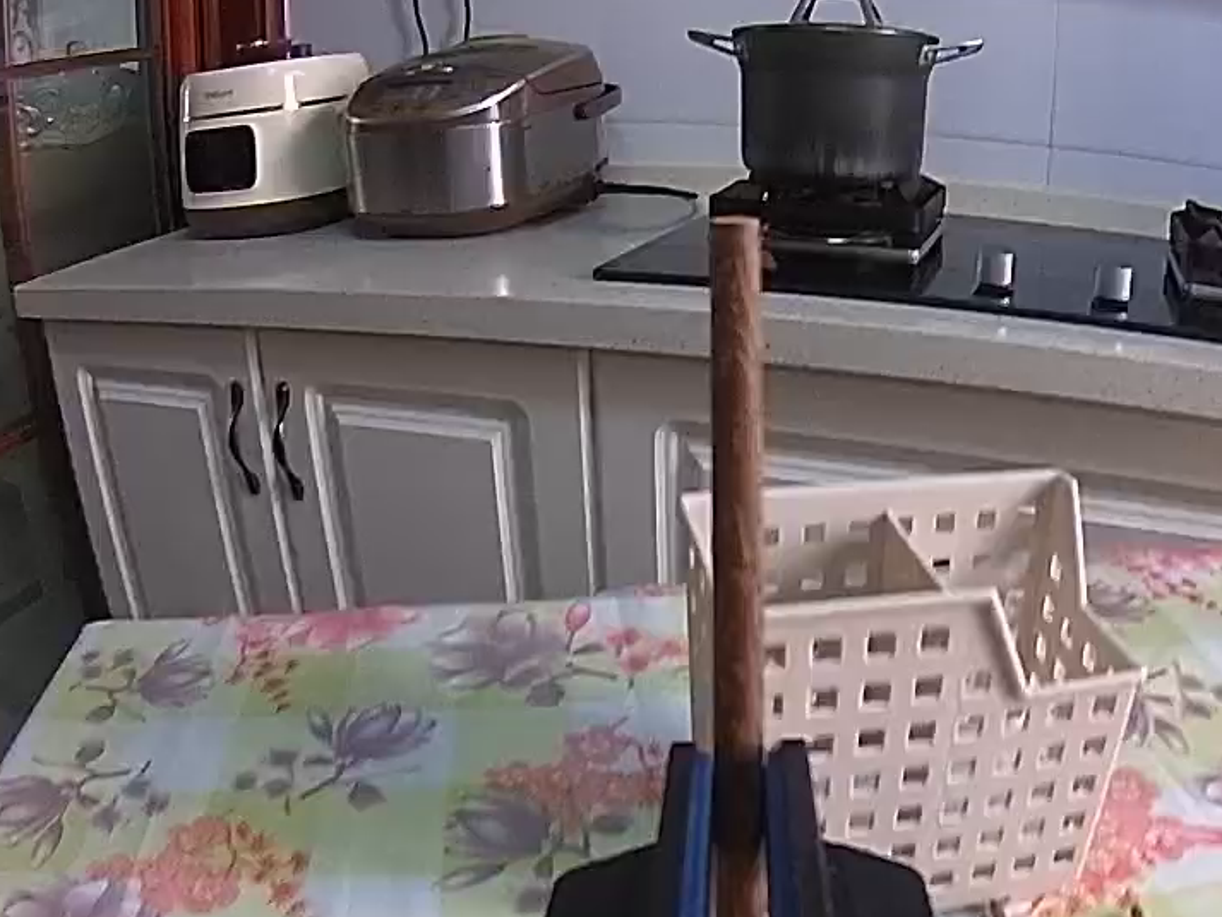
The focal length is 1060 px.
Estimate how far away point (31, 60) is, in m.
1.133
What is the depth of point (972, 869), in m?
0.366
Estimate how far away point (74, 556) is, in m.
1.398
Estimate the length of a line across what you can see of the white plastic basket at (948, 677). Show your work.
Actual size ≈ 16.0 cm
Opposite edges: (938, 476), (964, 906)
Size in the image = √((964 - 938)² + (906 - 476)²) = 431 px
